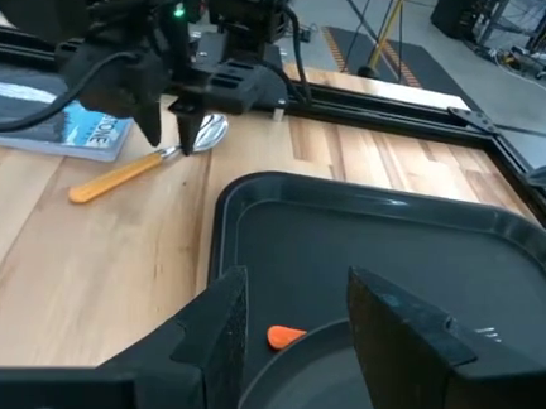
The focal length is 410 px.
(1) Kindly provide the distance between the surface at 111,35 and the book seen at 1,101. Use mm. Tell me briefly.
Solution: Looks like 225 millimeters.
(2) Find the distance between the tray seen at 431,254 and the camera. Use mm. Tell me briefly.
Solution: Around 397 millimeters.
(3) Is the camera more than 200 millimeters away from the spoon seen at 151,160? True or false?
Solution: true
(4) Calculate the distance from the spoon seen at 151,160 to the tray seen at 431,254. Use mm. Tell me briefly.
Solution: Close to 287 millimeters.
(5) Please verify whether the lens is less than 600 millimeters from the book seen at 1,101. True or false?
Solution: true
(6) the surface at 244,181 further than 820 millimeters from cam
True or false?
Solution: false
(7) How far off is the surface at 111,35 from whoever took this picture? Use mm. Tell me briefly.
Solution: Depth: 272 millimeters.
